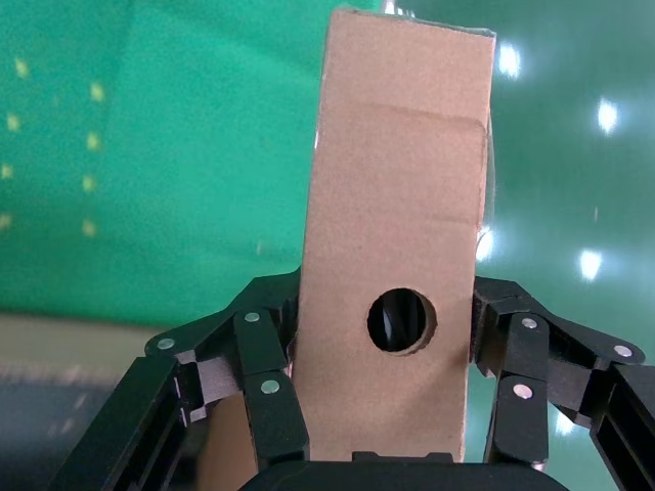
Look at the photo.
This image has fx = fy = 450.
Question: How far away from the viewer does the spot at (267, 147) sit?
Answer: 58.9cm.

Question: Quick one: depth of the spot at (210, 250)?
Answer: 56.7cm.

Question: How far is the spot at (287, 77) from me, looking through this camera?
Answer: 59.5cm.

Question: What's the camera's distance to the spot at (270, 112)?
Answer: 58.8cm.

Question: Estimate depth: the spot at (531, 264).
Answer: 76.7cm.

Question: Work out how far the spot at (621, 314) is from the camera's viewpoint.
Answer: 86.0cm.

